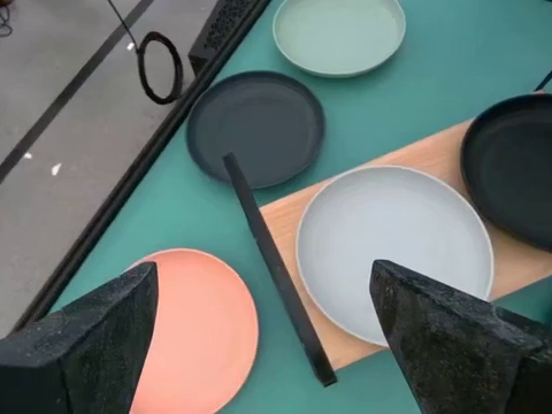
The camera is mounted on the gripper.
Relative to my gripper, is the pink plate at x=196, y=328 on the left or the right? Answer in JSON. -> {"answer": "left"}
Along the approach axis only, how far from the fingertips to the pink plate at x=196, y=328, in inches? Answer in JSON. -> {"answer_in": 10.4}
